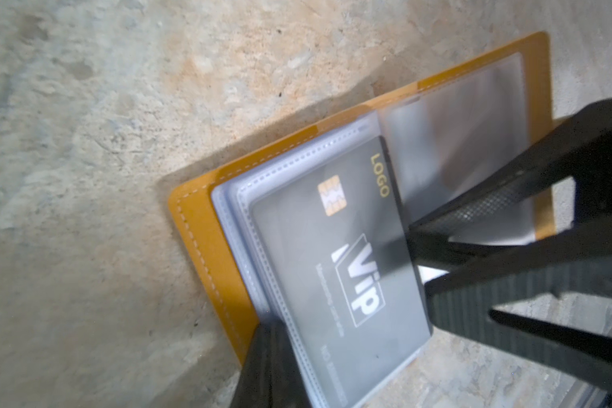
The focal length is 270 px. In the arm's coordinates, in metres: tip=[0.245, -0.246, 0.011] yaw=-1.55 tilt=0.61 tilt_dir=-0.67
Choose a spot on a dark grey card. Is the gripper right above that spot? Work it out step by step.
Dark grey card: at (313, 268)
Going straight down, the gripper lands at: (258, 329)
Gap right in the picture ≈ 0.013 m
Gap up in the picture ≈ 0.025 m
Picture right, in the arm's axes = (cos(yaw), sin(yaw)) = (cos(-1.55), sin(-1.55)) = (0.021, -1.000)
Picture up, in the arm's axes = (-sin(yaw), cos(yaw)) = (1.000, 0.021)
Move = gap right × picture right + gap up × picture up = 0.013 × (0.021, -1.000) + 0.025 × (1.000, 0.021) = (0.025, -0.012) m
New position = tip + move = (0.245, -0.246) + (0.025, -0.012) = (0.270, -0.258) m
Length of the move = √(0.025² + (-0.012)²) = 0.028 m
Lined up (within 0.02 m)? 0.028 ≥ 0.02, so no
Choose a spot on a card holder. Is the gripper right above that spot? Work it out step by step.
Card holder: at (206, 244)
Going straight down, the gripper lands at: (258, 329)
Gap right in the picture ≈ -0.020 m
Gap up in the picture ≈ 0.033 m
Picture right, in the arm's axes = (cos(yaw), sin(yaw)) = (cos(-1.55), sin(-1.55)) = (0.021, -1.000)
Picture up, in the arm's axes = (-sin(yaw), cos(yaw)) = (1.000, 0.021)
Move = gap right × picture right + gap up × picture up = -0.020 × (0.021, -1.000) + 0.033 × (1.000, 0.021) = (0.033, 0.021) m
New position = tip + move = (0.245, -0.246) + (0.033, 0.021) = (0.278, -0.225) m
Length of the move = √(0.033² + 0.021²) = 0.039 m
Lined up (within 0.02 m)? 0.039 ≥ 0.02, so no
